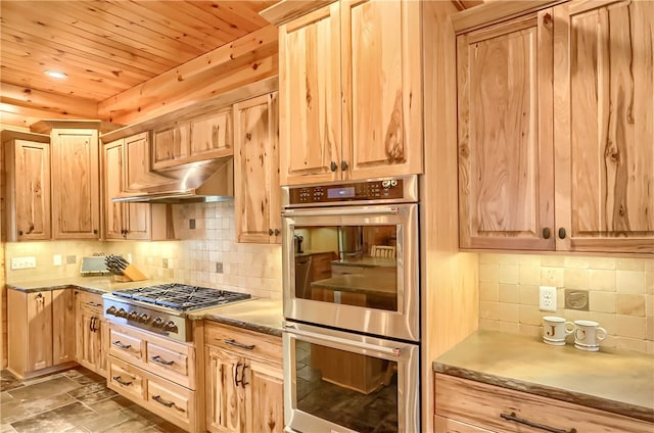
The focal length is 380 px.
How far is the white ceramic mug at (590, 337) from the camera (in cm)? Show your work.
Edge pixels: (573, 333), (606, 333)
Physical size ≈ 15.2 cm
Size in pixels = 606 - 573 = 33 px
Distance = focal length · physical size / size in pixels = 380 · 15.2 / 33 = 175.0 cm
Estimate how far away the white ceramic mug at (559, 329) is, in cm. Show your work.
Edge pixels: (542, 331), (574, 330)
Physical size ≈ 15.1 cm
Size in pixels = √((574 - 542)² + (331 - 330)²) = 32 px
Distance = focal length · physical size / size in pixels = 380 · 15.1 / 32 = 179.3 cm
